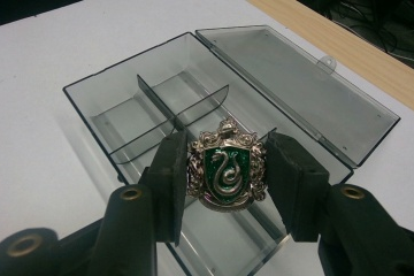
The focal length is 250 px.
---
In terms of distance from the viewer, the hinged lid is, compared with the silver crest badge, farther.
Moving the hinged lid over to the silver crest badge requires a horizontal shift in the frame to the left.
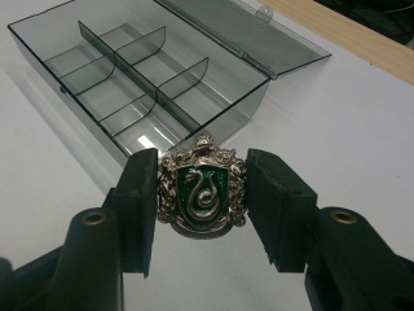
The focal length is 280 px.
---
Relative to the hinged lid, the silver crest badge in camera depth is closer.
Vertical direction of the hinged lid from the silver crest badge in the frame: up
